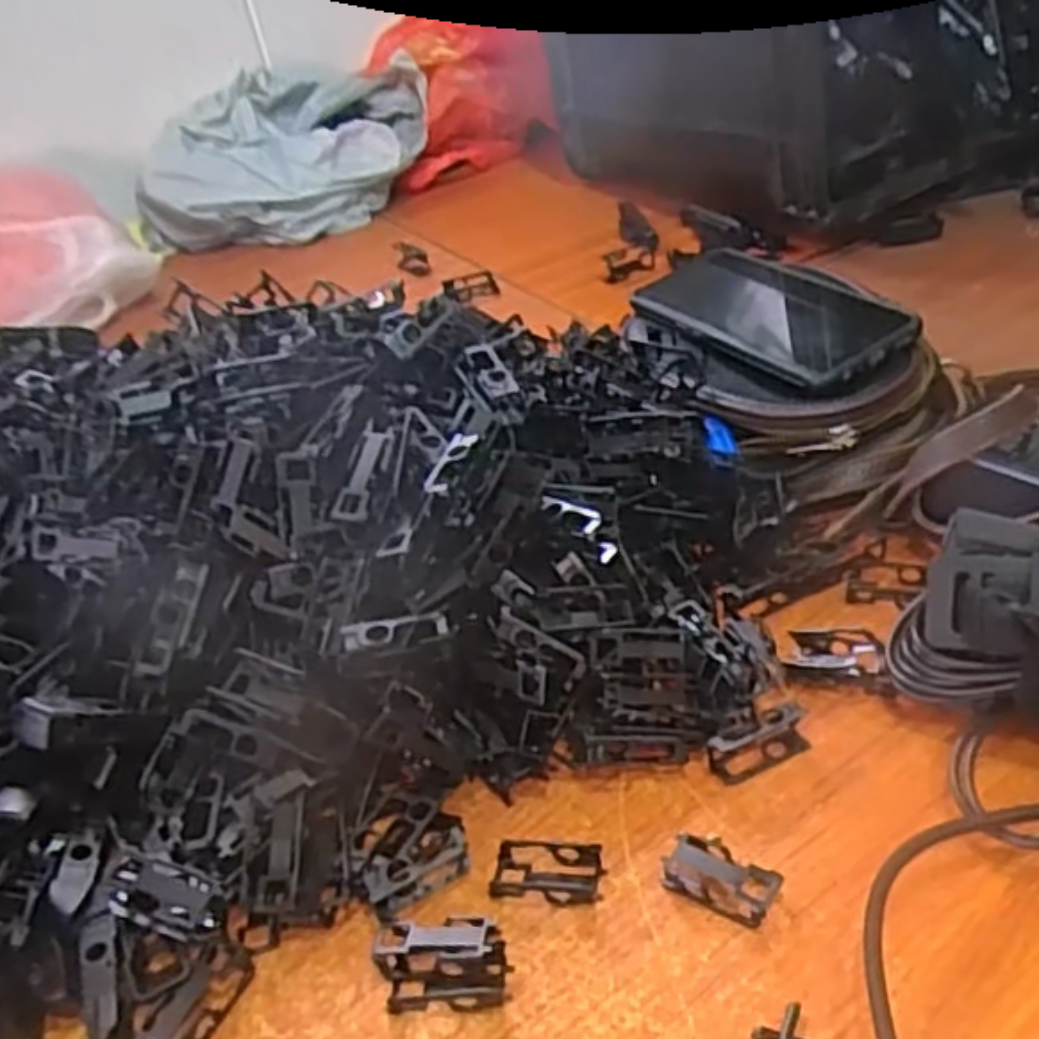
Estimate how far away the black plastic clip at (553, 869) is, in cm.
37.1
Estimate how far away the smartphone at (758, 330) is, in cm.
55.9
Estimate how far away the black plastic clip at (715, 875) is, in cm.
35.9
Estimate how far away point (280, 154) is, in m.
0.882
